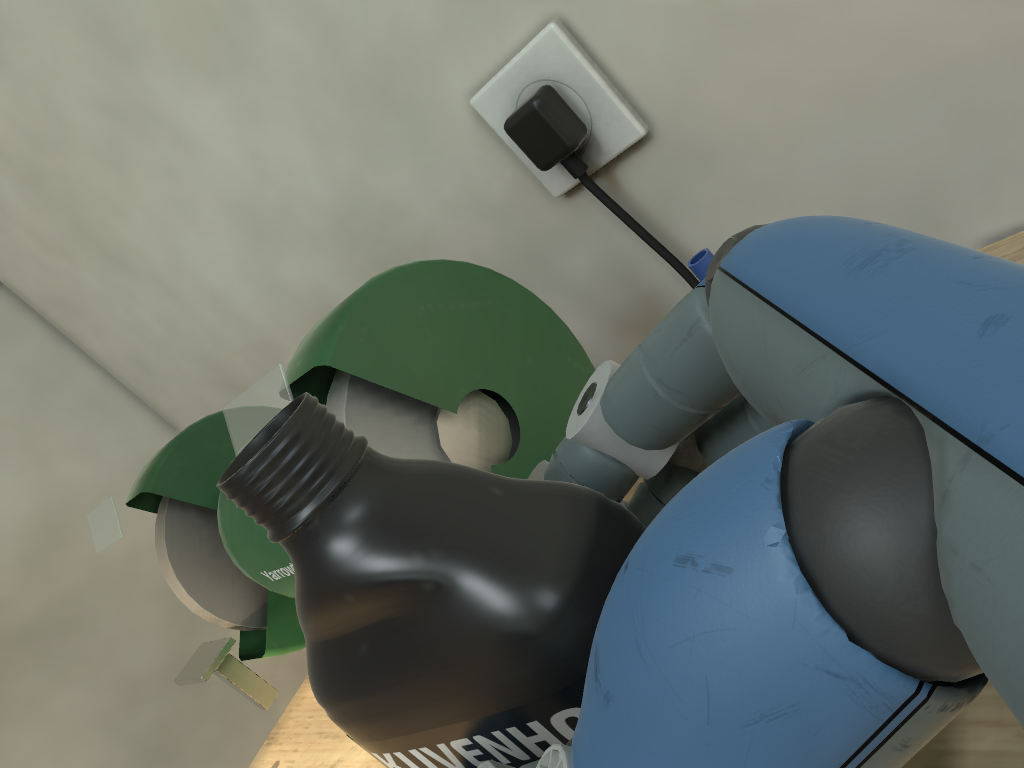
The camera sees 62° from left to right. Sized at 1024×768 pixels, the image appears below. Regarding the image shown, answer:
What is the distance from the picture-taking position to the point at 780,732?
114 millimetres

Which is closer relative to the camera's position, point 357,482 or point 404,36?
point 357,482

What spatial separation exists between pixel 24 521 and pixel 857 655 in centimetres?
103.1

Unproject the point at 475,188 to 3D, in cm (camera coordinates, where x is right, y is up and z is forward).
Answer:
(-2.5, 13.7, 60.0)

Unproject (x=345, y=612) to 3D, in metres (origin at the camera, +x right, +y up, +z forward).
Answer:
(-0.042, -0.058, 0.219)

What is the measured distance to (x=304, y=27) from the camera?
1.862ft

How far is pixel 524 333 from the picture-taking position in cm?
47.2

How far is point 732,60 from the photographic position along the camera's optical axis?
1.513 ft

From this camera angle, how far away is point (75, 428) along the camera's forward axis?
3.316 ft

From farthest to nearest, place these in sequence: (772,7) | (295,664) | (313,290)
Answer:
(295,664) → (313,290) → (772,7)

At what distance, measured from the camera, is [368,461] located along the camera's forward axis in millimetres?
222

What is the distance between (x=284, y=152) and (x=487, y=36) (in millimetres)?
216

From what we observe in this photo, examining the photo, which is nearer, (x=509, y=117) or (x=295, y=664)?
(x=509, y=117)

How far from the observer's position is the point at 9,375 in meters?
0.98

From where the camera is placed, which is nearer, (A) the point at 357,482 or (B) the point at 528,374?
(A) the point at 357,482

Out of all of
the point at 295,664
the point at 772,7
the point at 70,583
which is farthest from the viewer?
the point at 295,664

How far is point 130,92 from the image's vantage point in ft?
2.25

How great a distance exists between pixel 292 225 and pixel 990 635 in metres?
0.68

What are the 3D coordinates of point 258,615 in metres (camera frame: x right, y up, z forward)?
(-0.187, -0.171, 0.633)

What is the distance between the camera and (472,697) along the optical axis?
0.21 meters

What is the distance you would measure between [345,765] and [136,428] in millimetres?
632

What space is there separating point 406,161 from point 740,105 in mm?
242

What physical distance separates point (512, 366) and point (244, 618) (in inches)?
12.35
